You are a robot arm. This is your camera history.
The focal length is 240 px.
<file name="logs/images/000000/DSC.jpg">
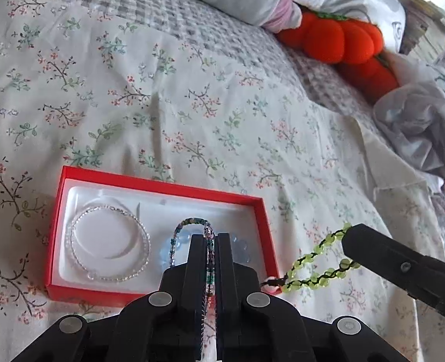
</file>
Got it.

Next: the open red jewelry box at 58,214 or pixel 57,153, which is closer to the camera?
the open red jewelry box at 58,214

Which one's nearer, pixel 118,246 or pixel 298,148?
pixel 118,246

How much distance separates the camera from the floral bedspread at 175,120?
roughly 0.369 m

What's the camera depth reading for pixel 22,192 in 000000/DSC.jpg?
roughly 0.208 m

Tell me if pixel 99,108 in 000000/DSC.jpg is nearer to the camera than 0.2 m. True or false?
false

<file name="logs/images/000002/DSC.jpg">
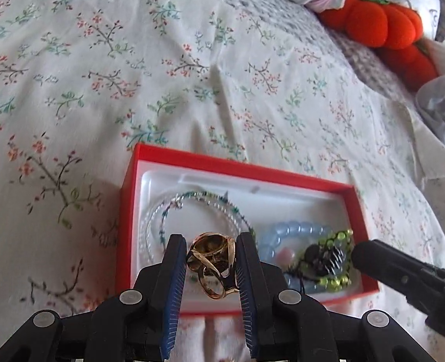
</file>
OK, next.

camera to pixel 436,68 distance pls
roughly 0.627 m

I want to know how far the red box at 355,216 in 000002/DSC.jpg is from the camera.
roughly 0.218 m

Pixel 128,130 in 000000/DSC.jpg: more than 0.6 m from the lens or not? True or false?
false

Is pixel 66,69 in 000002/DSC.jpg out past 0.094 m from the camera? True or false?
true

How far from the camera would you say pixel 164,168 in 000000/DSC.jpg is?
roughly 0.303 m

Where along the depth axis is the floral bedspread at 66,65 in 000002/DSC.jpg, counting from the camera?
roughly 0.231 m

